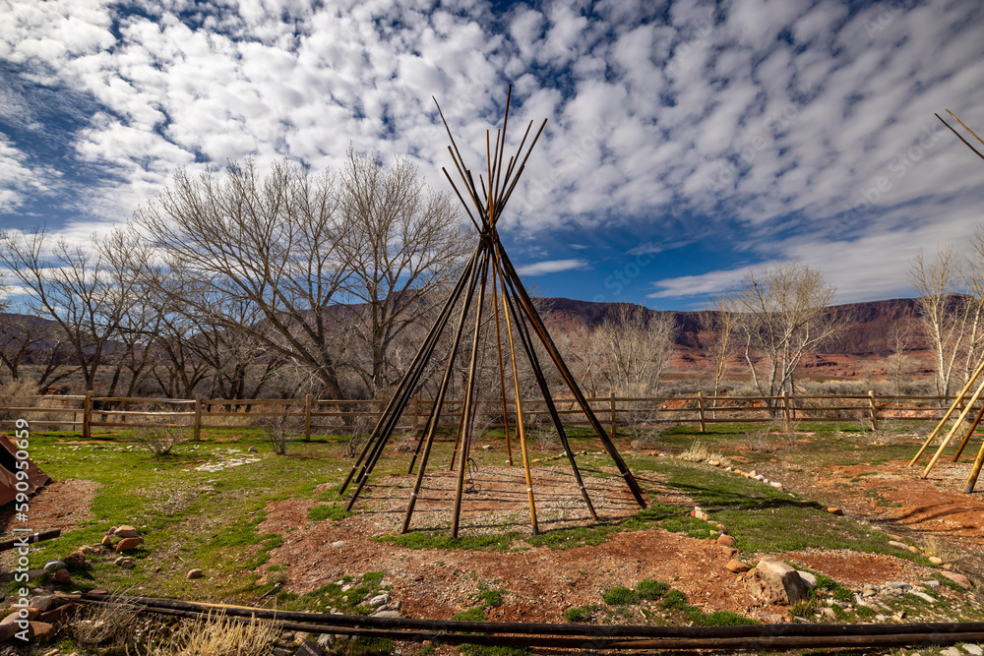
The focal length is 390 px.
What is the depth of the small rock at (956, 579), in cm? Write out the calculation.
Endpoints: (942, 570), (971, 588)
True span: about 31.9 cm
Apparent span = sqrt((971 - 942)^2 + (588 - 570)^2) = 34 px
Distance = focal length * true span / apparent span = 390 * 31.9 / 34 = 365.9 cm
